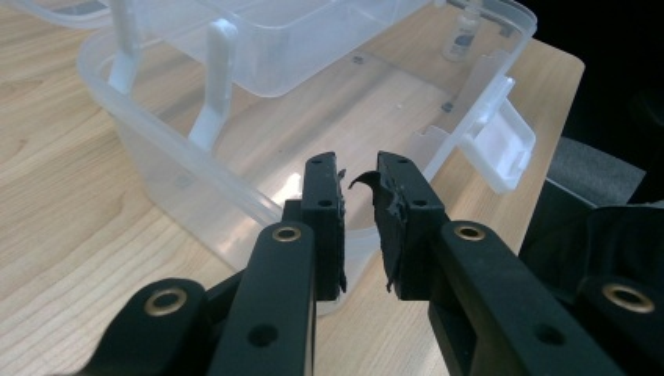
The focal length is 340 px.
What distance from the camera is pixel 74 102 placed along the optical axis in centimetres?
29.1

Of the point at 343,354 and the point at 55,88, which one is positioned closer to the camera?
the point at 343,354

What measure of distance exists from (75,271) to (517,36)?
0.39 metres

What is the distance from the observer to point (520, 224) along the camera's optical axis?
0.928ft

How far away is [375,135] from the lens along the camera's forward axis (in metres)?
0.32

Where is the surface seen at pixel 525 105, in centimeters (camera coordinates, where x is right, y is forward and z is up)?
(23.2, 40.0, 9.7)

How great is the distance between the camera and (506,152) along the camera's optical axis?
22.9 cm

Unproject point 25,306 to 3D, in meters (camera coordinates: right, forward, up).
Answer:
(-0.171, 0.189, -0.067)

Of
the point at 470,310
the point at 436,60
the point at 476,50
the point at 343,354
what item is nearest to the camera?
the point at 470,310

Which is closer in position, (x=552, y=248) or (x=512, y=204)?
(x=512, y=204)

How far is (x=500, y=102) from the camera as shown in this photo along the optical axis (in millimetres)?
206

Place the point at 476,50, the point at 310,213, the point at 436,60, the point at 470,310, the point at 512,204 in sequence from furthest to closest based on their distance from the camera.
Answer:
the point at 436,60
the point at 476,50
the point at 512,204
the point at 310,213
the point at 470,310

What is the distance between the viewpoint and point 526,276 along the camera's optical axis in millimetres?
62

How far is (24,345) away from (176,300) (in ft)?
0.62

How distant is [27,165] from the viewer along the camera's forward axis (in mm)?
245

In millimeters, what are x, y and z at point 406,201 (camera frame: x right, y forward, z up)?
(19, 84, -4)

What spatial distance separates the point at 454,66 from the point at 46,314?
1.352 feet

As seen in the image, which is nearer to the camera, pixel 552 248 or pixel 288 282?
pixel 288 282

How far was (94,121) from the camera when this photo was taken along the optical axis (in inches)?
11.08

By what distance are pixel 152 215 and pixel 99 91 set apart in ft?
0.32

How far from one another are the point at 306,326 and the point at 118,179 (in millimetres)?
251

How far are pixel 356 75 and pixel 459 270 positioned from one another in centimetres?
34.7

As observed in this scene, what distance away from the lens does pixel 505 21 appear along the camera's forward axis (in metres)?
0.31
